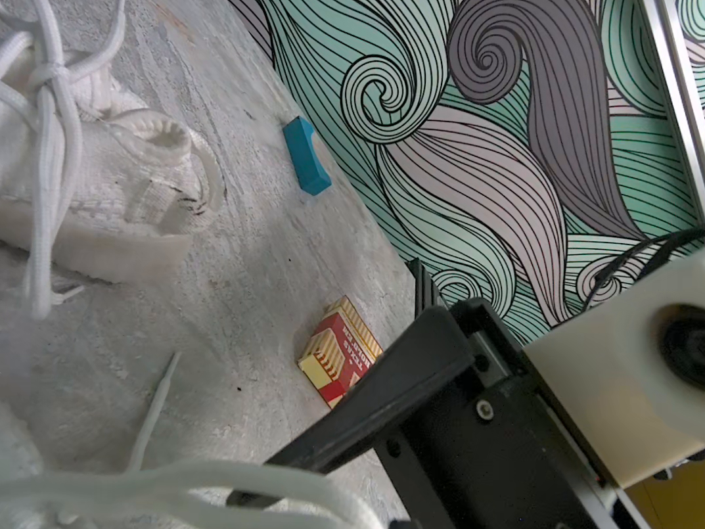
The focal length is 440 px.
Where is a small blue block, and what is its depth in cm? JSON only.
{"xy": [298, 133], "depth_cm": 48.1}
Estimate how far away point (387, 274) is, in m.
0.594
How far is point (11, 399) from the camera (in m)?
0.169
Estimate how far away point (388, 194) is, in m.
0.700
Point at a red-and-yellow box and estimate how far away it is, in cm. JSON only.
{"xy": [342, 349], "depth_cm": 36.5}
